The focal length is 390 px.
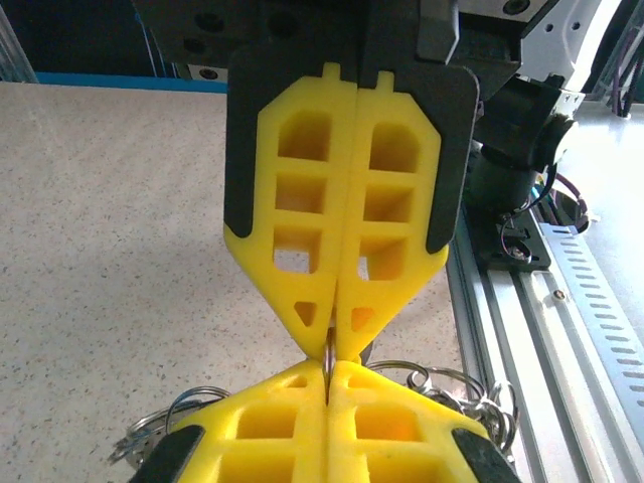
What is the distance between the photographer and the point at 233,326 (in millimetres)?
328

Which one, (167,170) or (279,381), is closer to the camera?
(279,381)

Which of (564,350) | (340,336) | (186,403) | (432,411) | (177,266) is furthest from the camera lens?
(177,266)

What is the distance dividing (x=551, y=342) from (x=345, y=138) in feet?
1.052

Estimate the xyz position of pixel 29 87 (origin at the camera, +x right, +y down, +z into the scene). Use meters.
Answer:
(-0.489, -0.257, 0.648)

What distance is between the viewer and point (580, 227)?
0.422 meters

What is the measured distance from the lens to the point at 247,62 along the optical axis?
7.7 centimetres

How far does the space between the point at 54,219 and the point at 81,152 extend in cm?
13.5

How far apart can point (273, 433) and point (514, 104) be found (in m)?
0.348

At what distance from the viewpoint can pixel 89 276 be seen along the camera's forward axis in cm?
36.4

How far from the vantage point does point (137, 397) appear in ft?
0.930

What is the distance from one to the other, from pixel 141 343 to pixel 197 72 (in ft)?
0.840

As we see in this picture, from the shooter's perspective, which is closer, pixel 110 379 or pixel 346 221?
pixel 346 221

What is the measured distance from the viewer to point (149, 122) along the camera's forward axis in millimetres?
569

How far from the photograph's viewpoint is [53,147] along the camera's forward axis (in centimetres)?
51.9

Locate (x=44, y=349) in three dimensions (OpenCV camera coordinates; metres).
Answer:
(-0.222, 0.087, 0.310)

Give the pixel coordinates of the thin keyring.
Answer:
(329,354)

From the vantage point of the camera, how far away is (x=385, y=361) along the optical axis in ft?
0.999
